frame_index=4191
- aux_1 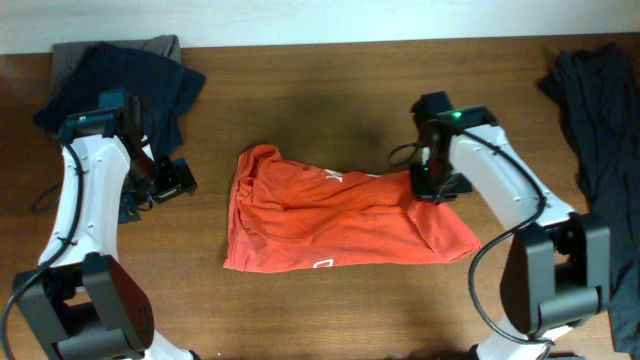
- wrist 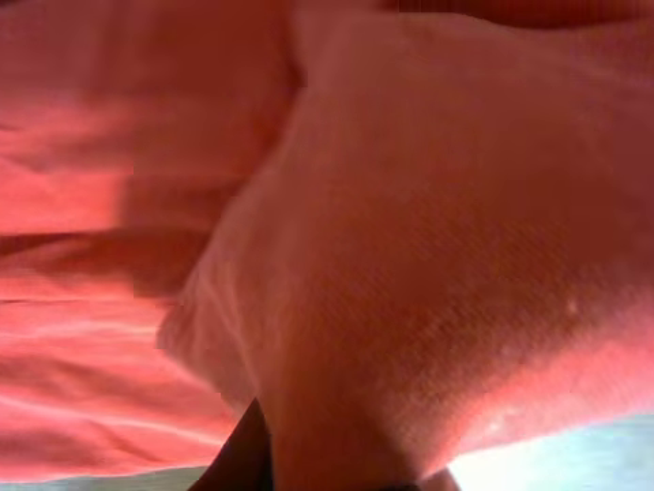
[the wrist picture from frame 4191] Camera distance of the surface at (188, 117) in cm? The surface at (188, 117) sits about 13 cm away.
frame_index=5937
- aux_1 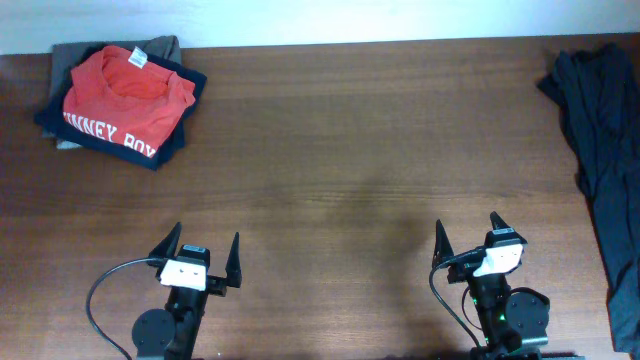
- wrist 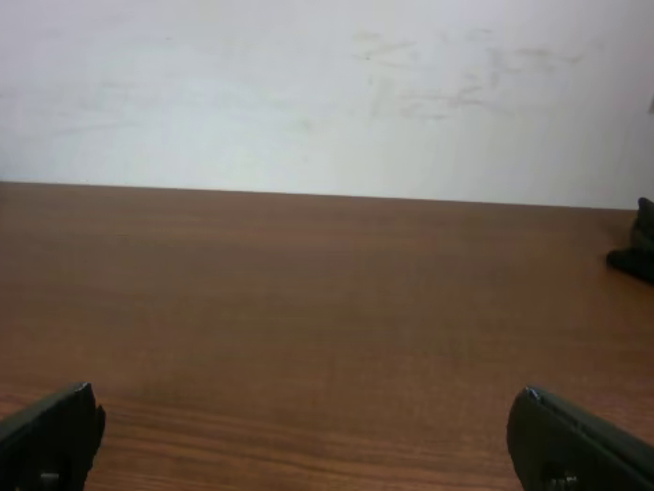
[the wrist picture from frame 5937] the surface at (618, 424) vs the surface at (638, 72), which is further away I'd go with the surface at (638, 72).
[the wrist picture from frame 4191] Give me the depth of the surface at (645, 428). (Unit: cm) About 24 cm.
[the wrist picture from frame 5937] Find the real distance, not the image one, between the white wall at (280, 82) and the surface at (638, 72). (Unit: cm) approx 42 cm
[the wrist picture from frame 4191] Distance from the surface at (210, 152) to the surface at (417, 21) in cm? Roughly 7 cm in a straight line.
